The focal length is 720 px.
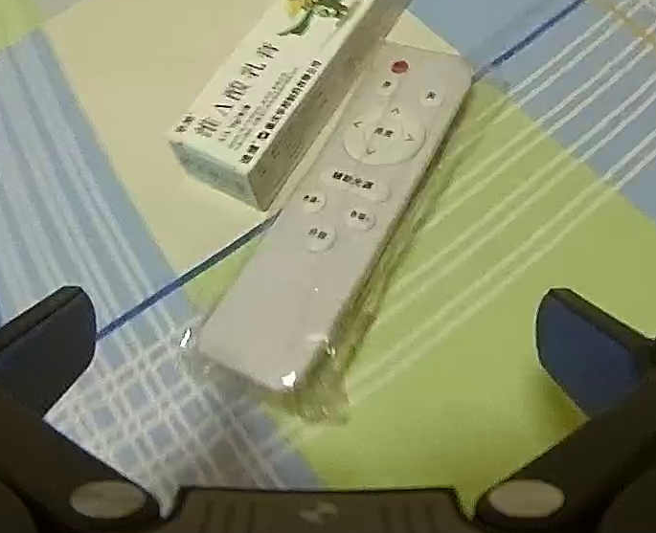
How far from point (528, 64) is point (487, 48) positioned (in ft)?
0.061

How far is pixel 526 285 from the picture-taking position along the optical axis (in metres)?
0.237

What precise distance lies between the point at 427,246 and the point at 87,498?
195 mm

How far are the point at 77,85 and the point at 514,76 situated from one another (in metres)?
0.194

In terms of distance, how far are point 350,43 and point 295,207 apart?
2.84 inches

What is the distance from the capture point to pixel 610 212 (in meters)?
0.243

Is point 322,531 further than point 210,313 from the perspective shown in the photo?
No

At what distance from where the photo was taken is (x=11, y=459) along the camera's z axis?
0.071m

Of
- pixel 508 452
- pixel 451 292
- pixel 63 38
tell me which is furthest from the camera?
pixel 63 38

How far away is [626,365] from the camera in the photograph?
4.21 inches

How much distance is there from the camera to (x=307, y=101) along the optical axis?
0.840 ft

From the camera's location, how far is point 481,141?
0.866 ft

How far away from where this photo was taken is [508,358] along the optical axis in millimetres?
227

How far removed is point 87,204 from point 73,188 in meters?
0.012

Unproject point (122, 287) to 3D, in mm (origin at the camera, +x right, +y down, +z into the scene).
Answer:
(-76, 9, 259)

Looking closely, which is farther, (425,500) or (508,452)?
(508,452)

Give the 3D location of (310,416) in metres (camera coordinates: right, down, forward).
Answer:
(-0.005, 0.049, 0.229)

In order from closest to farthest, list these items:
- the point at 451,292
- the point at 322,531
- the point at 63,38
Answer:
the point at 322,531
the point at 451,292
the point at 63,38

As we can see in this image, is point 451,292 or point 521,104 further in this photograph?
point 521,104

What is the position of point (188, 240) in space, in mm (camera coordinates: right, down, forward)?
(-52, -9, 264)

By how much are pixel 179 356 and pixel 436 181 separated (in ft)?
0.367

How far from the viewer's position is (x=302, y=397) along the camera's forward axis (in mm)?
232

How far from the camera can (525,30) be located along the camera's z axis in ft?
0.930
